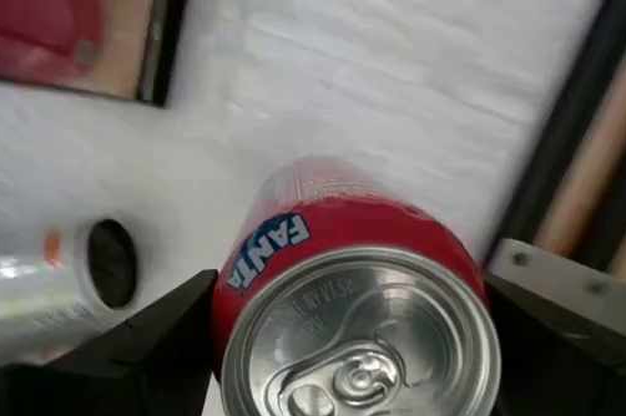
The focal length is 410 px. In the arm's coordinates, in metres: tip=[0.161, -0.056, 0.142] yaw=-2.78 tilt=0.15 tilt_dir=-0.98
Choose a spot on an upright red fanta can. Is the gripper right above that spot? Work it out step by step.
Upright red fanta can: pixel (353, 335)
Going straight down, the gripper lands at: (351, 293)
Error right in the picture ≈ -0.001 m
Error up in the picture ≈ 0.005 m, ignoring height (the point only appears below the landing spot because of the viewpoint)
Picture right, in the arm's axes = (cos(yaw), sin(yaw)) = (cos(-2.78), sin(-2.78)) = (-0.935, -0.354)
Picture up, in the arm's axes = (-sin(yaw), cos(yaw)) = (0.354, -0.935)
Move = error right * picture right + error up * picture up = -0.001 * (-0.935, -0.354) + 0.005 * (0.354, -0.935) = (0.003, -0.004) m
Goal = tip + move = (0.161, -0.056) + (0.003, -0.004) = (0.164, -0.060) m
Distance to move = sqrt(0.003^2 + (-0.004)^2) = 0.005 m
Lined up (within 0.02 m)? 0.005 < 0.02, so yes
